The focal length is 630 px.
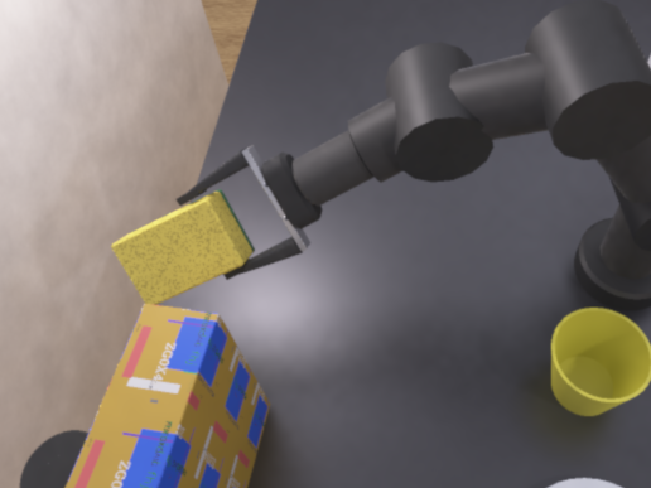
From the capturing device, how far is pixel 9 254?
29.01 inches

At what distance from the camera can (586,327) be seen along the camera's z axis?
60.4cm

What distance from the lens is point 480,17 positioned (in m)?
0.952

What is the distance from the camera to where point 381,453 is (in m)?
0.621

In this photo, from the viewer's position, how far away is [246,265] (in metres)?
0.588

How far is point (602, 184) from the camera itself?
2.484 feet

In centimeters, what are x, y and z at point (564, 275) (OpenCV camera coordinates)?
(27.1, 3.6, 69.7)

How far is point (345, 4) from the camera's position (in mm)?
1001

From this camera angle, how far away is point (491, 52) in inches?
35.68

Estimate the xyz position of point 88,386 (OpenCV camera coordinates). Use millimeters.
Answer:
(-323, 195, 921)

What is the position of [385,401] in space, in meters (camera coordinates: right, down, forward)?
(0.061, 0.160, 0.648)

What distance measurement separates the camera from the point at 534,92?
1.457ft
